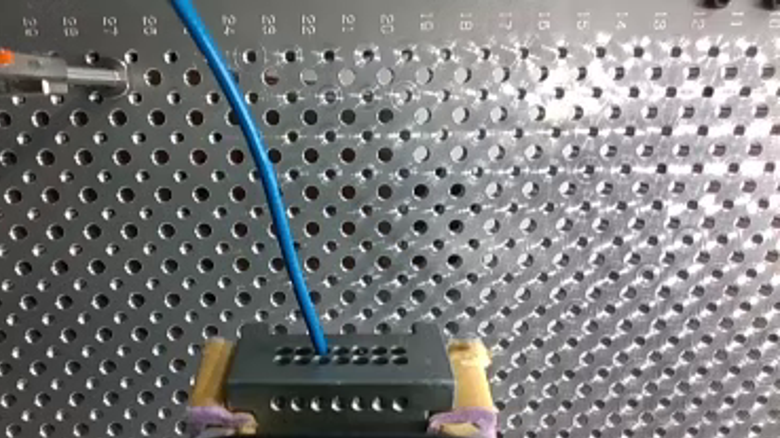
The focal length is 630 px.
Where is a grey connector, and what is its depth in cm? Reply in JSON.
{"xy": [339, 373], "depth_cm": 11.4}
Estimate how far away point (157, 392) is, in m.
0.377
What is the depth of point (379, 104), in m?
0.335
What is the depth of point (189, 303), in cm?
36.2
